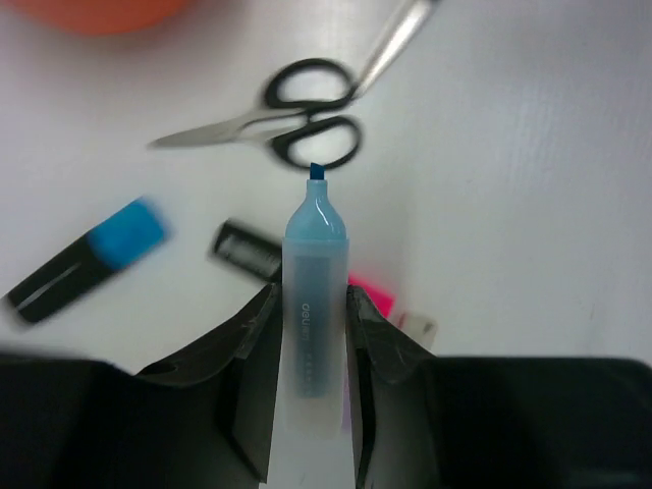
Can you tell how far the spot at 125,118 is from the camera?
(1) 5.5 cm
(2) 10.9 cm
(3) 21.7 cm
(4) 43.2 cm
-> 3
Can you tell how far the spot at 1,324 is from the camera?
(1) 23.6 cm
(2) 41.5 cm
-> 1
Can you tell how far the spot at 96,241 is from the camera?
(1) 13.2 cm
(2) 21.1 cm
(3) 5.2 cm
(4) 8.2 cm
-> 2
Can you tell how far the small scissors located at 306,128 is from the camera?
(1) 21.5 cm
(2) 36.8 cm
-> 1
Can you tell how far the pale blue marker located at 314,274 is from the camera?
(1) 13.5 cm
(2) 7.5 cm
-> 1
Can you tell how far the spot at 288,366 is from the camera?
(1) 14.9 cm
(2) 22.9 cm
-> 1
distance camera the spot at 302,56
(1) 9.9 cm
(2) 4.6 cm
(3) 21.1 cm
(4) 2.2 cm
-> 3
